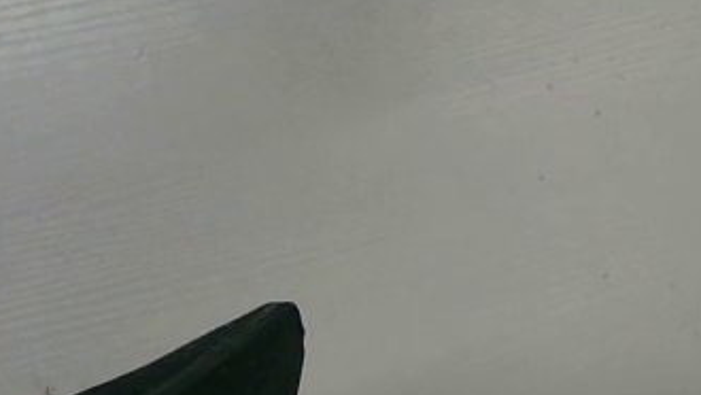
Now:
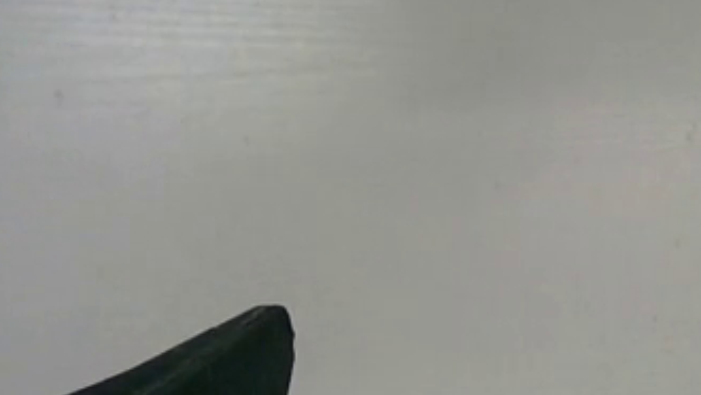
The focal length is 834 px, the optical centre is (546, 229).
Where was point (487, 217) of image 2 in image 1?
[328, 91]
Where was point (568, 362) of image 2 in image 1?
[454, 241]
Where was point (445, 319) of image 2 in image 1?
[301, 217]
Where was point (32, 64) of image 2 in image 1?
out of view
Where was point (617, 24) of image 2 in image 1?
out of view
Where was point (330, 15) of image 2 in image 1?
out of view
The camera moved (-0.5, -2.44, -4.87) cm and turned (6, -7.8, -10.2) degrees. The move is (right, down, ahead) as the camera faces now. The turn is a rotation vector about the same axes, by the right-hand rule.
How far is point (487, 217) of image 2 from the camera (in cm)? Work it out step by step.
Match in image 1: (328, 91)
Lens distortion: small
Without the rotation = (328, 91) rotated by (-6, 7.8, 10.2) degrees = (466, 156)
Disparity in y = 156 - 217 = -61 px
Pixels from centre = 156 - 229 = -73 px
Depth = (focal length * move down - pixels from centre * move ahead) / disparity = (834 * (-2.44) - (-73) * (-4.87)) / (-61) = (-2034.96 - 355.51) / (-61) = -2390.47 / (-61) = 39.2 cm
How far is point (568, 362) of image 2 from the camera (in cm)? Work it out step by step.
Match in image 1: (454, 241)
Lens distortion: small
Without the rotation = (454, 241) rotated by (-6, 7.8, 10.2) degrees = (559, 322)
Disparity in y = 322 - 362 = -40 px
Pixels from centre = 322 - 229 = 93 px
Depth = (focal length * move down - pixels from centre * move ahead) / disparity = (834 * (-2.44) - 93 * (-4.87)) / (-40) = (-2034.96 - (-452.91)) / (-40) = -1582.05 / (-40) = 39.6 cm
